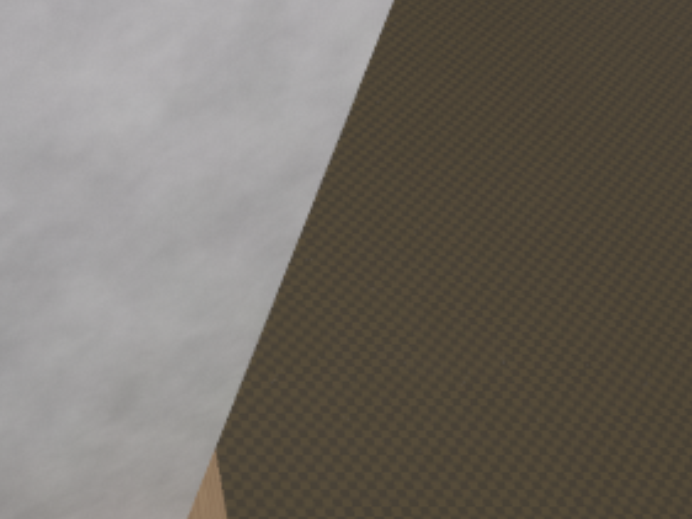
Tell me how far into the scene the point at (242, 515) sits, measured from the camera. Round it. roughly 201 cm
From this vantage point, how far off is the point at (678, 131)? Round it. roughly 286 cm
Give the 3D distance separating the point at (119, 503) and the point at (240, 316). Round it. roughly 17 cm
Depth reading at the point at (582, 198)? Round it. roughly 266 cm
The point at (205, 392) is how far from the camera? Round it. roughly 75 cm
